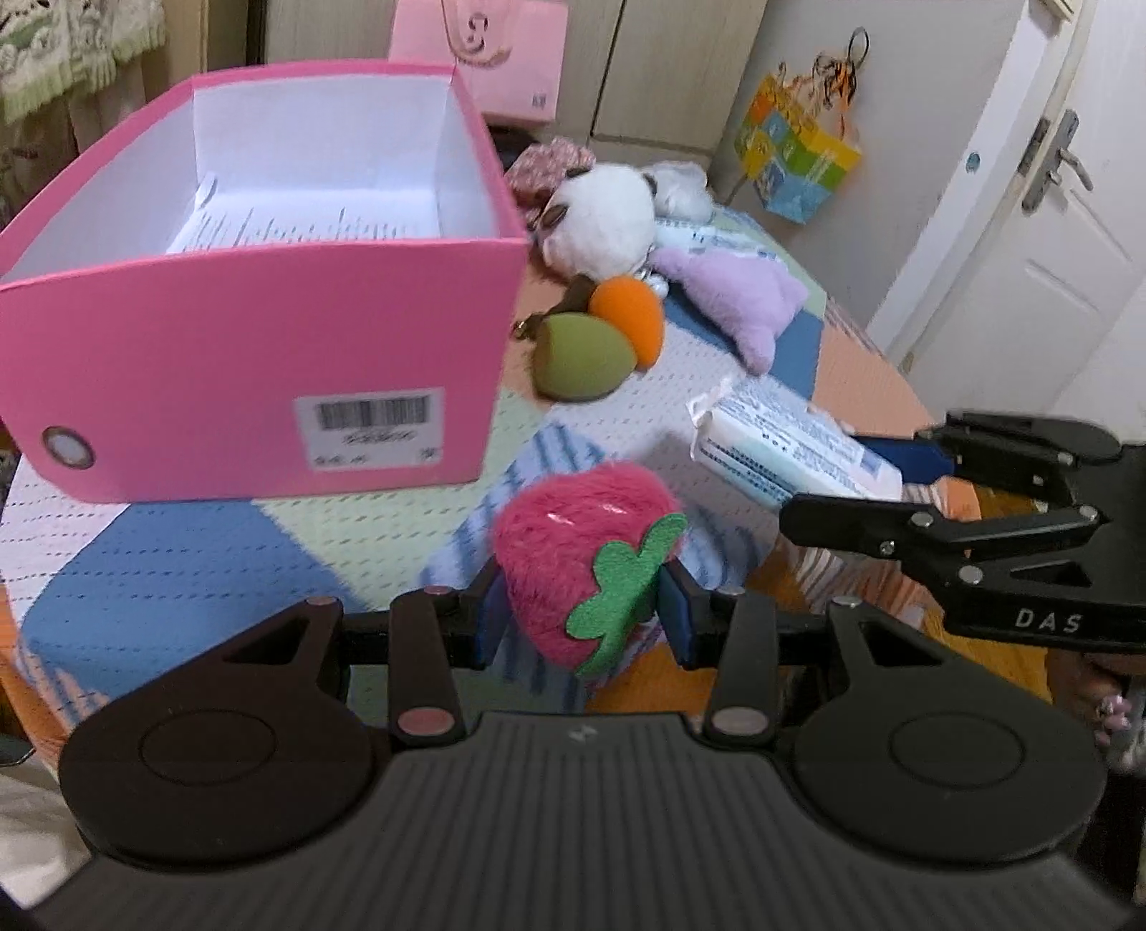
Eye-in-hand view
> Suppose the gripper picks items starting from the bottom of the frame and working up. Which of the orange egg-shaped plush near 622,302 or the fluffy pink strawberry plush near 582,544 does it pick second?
The orange egg-shaped plush
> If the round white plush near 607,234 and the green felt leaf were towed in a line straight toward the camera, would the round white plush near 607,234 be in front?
No
